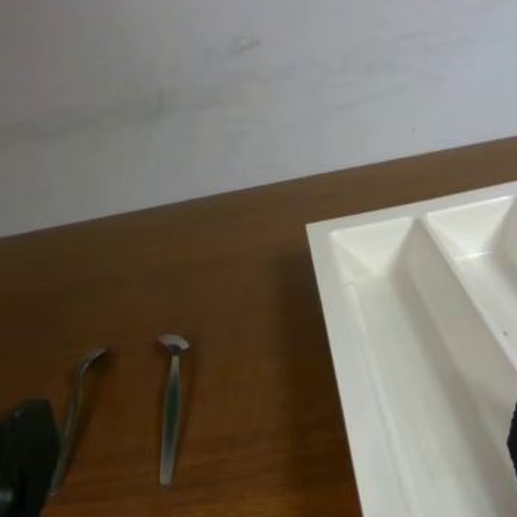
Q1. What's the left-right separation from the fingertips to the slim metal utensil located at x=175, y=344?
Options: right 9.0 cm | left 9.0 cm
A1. left 9.0 cm

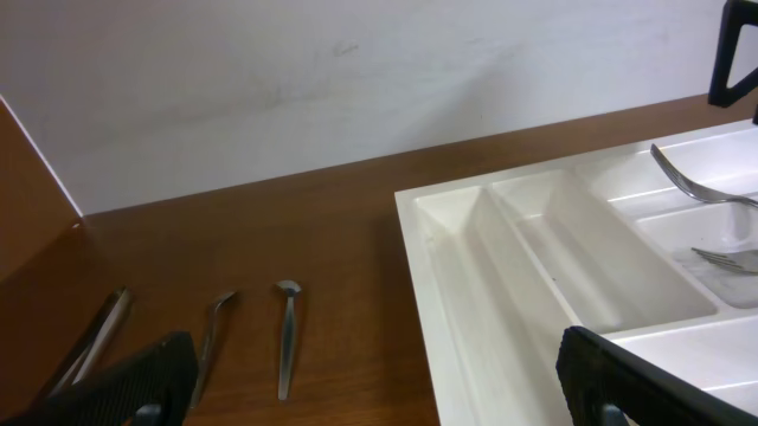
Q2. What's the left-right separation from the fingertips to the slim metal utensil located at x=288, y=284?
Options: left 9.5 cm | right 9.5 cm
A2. left 9.5 cm

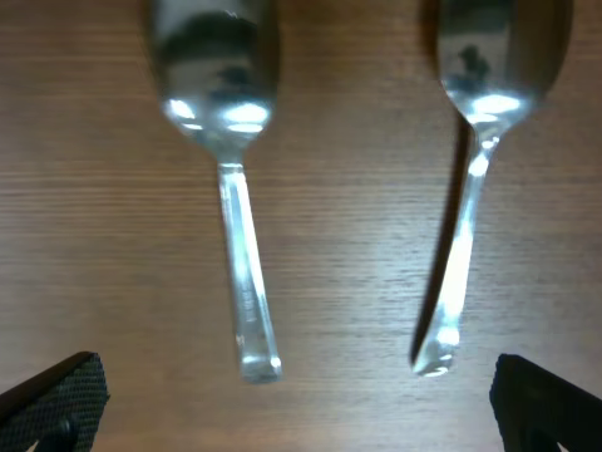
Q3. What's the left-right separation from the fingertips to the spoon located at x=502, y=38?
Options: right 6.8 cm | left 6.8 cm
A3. right 6.8 cm

